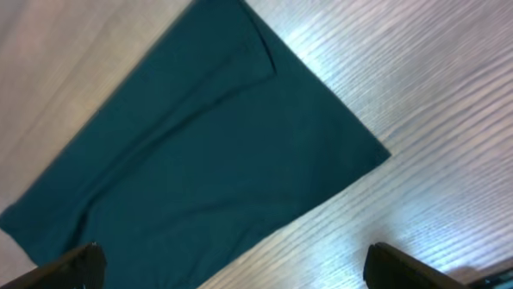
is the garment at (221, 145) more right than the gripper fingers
No.
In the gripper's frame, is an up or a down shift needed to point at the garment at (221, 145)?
The gripper should go down.
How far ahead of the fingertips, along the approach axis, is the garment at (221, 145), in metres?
Estimated 0.30 m.
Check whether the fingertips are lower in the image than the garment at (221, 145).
Yes.
